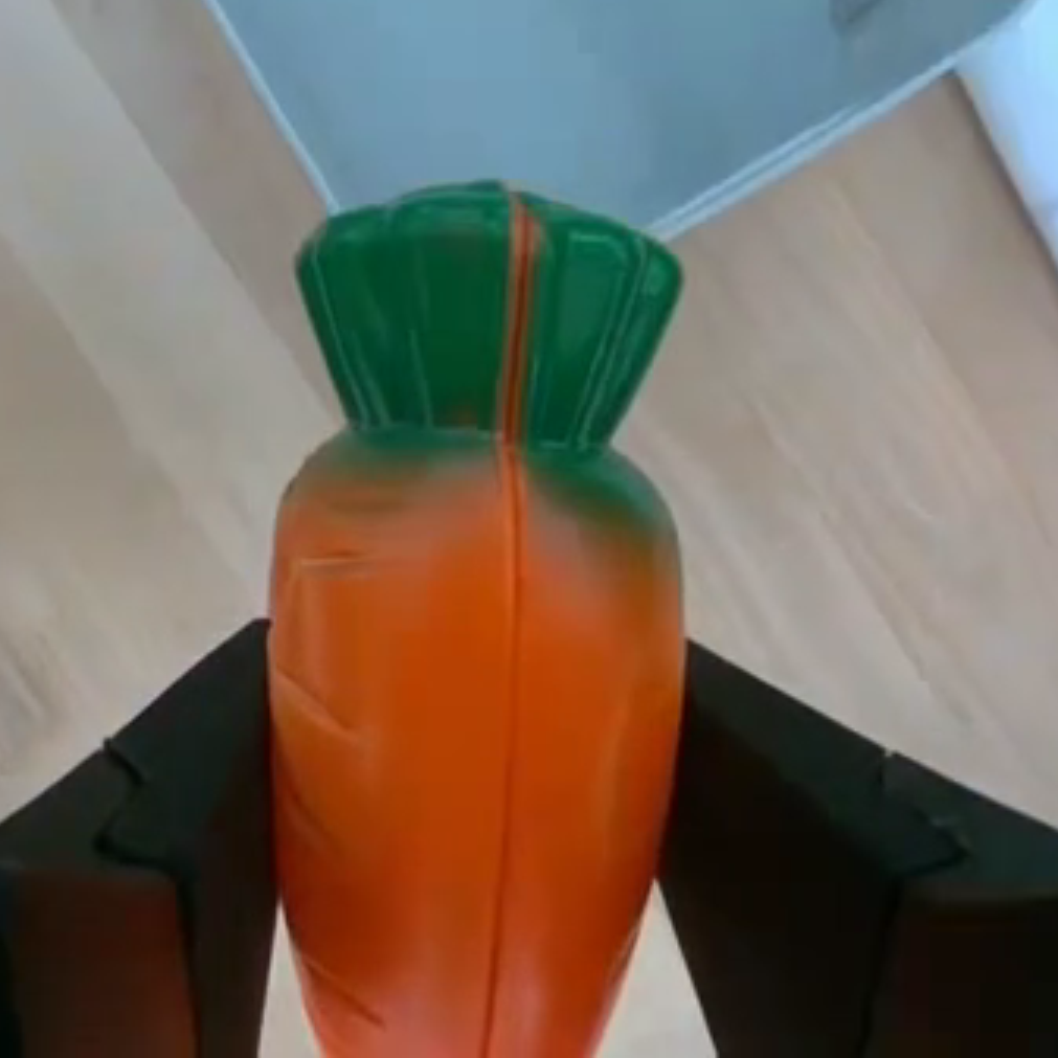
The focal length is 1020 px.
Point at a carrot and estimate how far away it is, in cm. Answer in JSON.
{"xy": [478, 682], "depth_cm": 7.8}
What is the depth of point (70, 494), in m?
0.281
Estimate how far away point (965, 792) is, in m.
0.069
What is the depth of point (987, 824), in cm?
6.5
